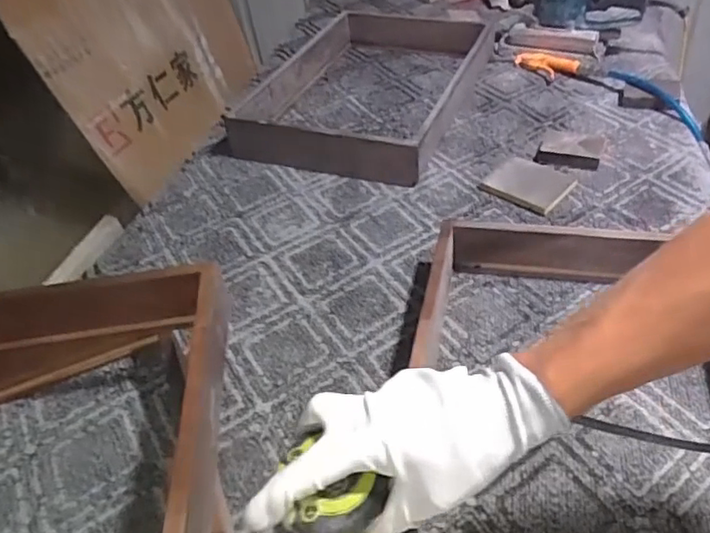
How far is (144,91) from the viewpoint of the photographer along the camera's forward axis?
6.218ft

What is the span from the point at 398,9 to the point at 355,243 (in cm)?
100.5

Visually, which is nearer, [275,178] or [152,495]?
[152,495]

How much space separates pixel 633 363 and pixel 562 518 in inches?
11.04

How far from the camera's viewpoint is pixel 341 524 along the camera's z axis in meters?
0.368

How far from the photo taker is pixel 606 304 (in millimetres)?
356

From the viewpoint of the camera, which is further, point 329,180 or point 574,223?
point 329,180

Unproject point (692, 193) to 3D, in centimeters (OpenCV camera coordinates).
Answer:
(52.7, -11.4, 88.1)

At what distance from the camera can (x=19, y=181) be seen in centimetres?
205.6

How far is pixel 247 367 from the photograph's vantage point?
2.406 feet

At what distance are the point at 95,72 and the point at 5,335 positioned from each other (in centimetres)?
129.8

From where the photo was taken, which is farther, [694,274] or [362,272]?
[362,272]

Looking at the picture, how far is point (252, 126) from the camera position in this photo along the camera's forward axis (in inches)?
39.73

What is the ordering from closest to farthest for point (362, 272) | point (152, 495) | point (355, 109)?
point (152, 495) < point (362, 272) < point (355, 109)

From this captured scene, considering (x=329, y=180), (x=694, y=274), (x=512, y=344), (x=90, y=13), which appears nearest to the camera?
(x=694, y=274)

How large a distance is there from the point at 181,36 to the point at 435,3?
3.020 feet

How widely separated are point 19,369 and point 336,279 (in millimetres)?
386

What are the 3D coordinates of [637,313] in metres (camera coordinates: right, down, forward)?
(0.166, 0.028, 0.337)

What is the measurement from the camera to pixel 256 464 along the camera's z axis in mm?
635

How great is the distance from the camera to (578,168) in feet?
3.114

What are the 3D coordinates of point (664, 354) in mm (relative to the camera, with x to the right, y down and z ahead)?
(182, 51, 336)

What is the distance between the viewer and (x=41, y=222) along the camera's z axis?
6.730 ft

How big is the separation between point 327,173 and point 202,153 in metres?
0.255
